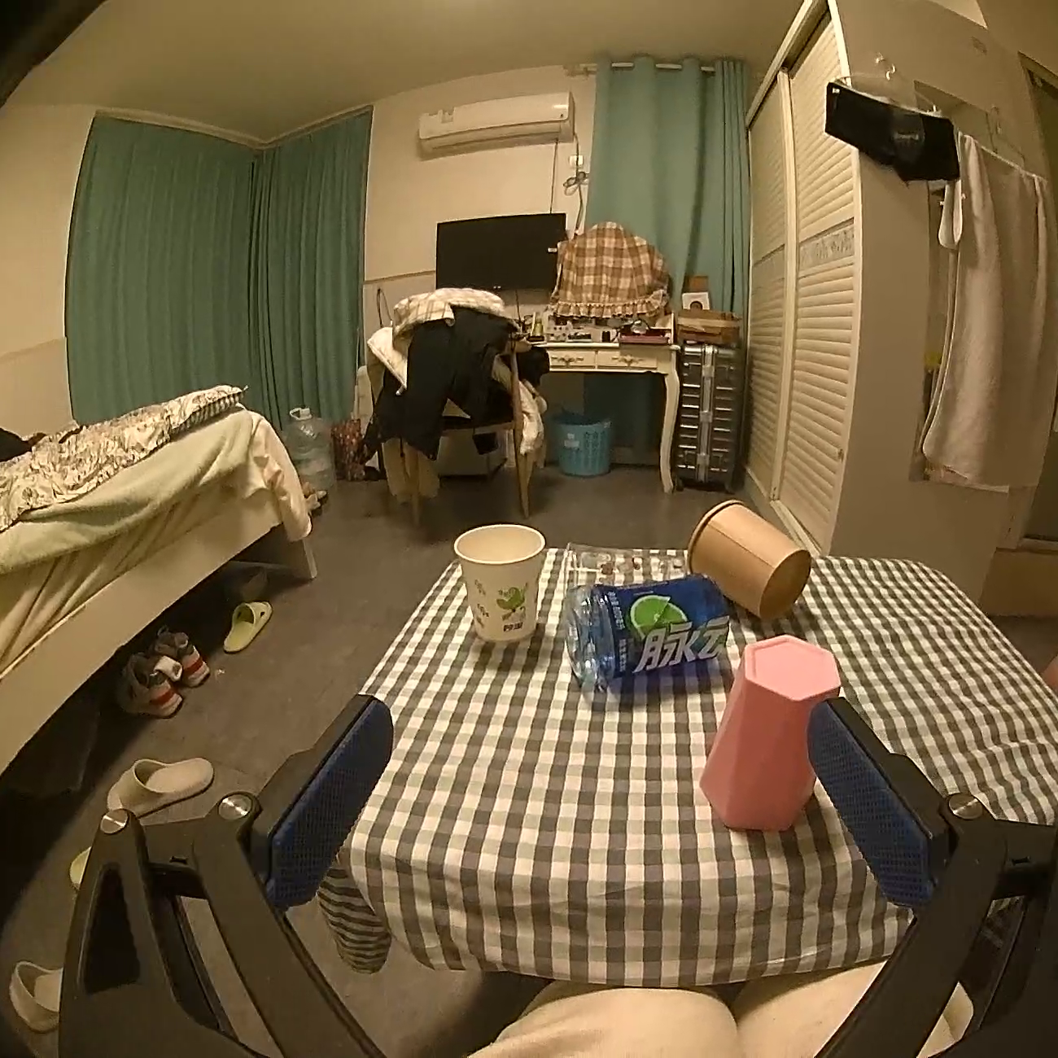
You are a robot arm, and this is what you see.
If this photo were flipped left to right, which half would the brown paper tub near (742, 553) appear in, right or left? Left
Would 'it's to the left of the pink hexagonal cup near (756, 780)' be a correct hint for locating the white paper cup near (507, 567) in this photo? Yes
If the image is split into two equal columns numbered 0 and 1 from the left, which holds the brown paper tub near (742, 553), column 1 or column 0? Column 1
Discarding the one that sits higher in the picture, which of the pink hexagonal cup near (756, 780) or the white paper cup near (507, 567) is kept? The pink hexagonal cup
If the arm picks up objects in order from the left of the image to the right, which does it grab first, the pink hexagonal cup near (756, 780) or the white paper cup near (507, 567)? The white paper cup
